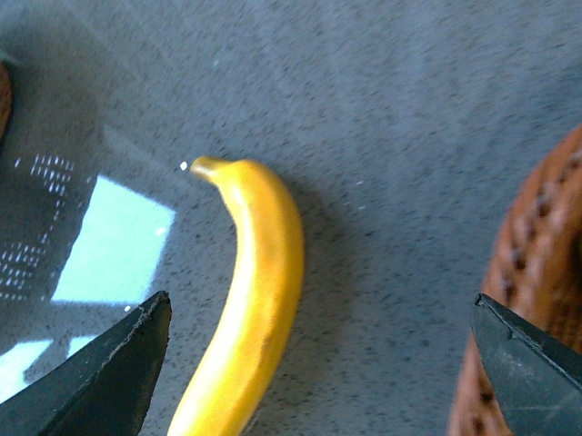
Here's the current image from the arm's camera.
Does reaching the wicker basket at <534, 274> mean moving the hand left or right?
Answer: right
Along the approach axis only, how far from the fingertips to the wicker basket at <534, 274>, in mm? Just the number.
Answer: 33
